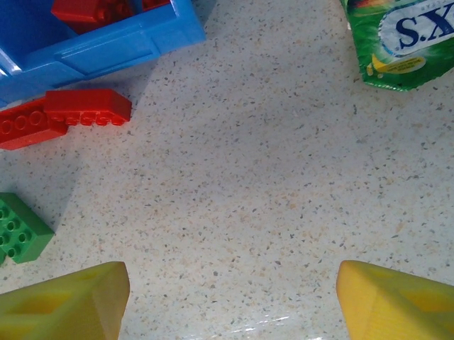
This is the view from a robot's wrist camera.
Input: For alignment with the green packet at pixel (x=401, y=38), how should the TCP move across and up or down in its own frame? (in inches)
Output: 4.6 right and 2.8 up
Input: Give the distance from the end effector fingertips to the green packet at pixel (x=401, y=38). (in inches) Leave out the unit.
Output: 7.8
